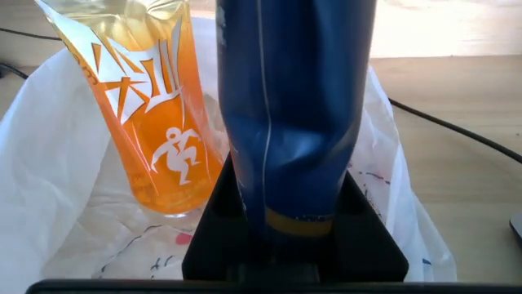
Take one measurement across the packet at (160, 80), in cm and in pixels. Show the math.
Actual size ≈ 6.0 cm
Edge pixels: (101, 111), (196, 63)
Size in pixels = √((196 - 101)² + (111 - 63)²) = 106 px
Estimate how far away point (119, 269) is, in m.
0.179
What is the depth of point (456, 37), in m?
0.387
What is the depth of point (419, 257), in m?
0.149
